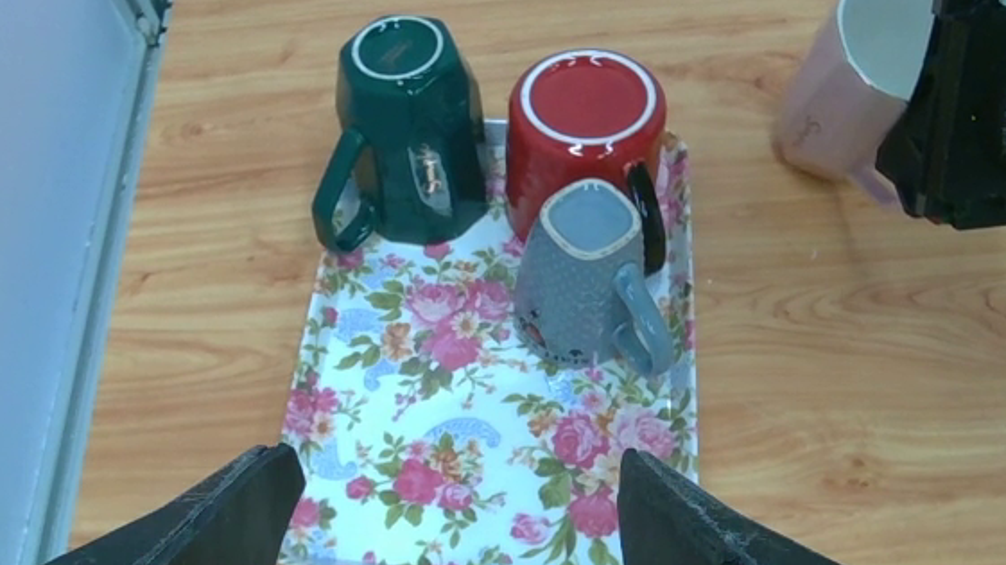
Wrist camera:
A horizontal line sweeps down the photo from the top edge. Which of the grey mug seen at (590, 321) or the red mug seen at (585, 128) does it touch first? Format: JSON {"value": "the red mug"}
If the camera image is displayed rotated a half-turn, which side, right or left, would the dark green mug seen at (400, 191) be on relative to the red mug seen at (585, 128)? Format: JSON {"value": "right"}
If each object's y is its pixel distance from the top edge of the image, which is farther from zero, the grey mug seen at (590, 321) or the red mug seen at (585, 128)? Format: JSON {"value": "the grey mug"}
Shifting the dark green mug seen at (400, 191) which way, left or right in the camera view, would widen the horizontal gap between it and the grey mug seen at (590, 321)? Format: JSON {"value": "left"}
